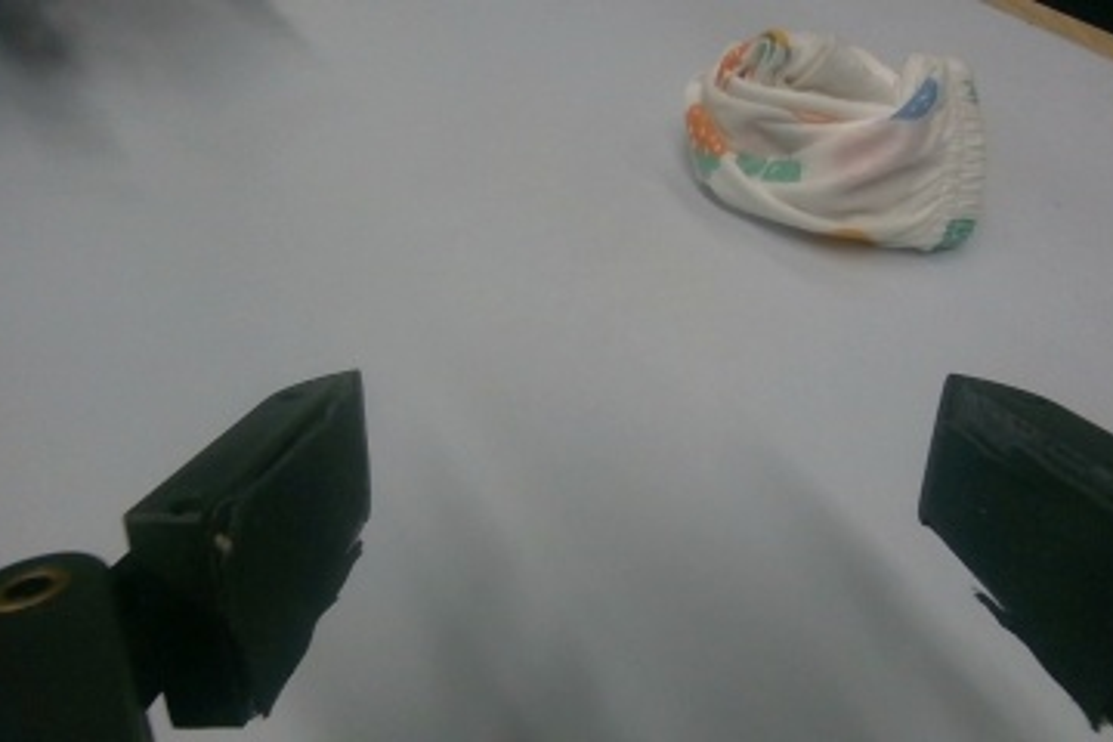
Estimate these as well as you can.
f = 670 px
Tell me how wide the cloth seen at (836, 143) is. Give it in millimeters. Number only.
59
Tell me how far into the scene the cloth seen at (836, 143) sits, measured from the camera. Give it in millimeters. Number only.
216
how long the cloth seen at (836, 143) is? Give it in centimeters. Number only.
10.4
